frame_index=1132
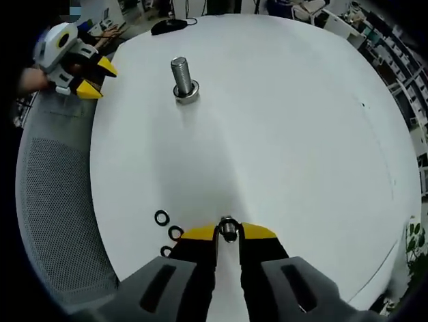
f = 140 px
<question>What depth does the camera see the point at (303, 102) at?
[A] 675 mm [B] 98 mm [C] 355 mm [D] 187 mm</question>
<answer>D</answer>
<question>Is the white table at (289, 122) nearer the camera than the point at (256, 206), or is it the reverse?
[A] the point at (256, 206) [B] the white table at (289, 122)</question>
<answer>A</answer>
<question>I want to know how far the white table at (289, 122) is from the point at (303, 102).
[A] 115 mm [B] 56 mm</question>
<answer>B</answer>
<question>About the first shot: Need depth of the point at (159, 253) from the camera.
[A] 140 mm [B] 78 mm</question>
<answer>A</answer>
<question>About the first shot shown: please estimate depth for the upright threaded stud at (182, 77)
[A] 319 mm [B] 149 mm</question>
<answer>B</answer>
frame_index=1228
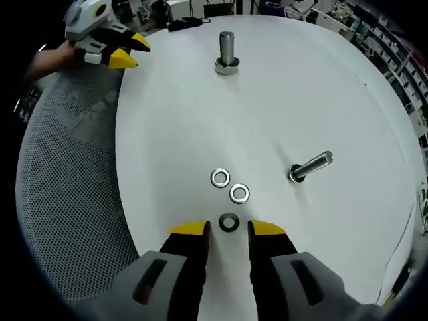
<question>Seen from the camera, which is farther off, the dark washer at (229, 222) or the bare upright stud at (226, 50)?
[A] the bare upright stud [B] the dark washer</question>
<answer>A</answer>
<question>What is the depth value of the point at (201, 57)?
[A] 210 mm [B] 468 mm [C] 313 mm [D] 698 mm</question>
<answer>A</answer>
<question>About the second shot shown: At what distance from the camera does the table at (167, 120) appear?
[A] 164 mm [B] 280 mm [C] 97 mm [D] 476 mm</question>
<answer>A</answer>
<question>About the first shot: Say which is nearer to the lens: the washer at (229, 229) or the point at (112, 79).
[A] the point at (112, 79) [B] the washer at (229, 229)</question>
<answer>B</answer>
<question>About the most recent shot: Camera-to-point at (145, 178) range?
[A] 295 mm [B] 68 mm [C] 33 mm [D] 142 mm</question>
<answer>D</answer>
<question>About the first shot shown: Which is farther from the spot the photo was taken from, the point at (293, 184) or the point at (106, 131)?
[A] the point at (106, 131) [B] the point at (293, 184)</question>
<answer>A</answer>
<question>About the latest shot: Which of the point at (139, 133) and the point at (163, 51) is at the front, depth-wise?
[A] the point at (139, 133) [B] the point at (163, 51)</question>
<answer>A</answer>
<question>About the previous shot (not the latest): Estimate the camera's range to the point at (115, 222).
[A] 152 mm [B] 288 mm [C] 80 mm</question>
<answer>A</answer>
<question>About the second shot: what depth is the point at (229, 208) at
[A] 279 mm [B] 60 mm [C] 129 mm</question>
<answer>C</answer>
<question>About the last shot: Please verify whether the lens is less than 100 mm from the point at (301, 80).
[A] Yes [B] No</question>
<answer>B</answer>
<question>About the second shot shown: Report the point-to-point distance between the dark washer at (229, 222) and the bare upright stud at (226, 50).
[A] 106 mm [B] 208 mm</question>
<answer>B</answer>
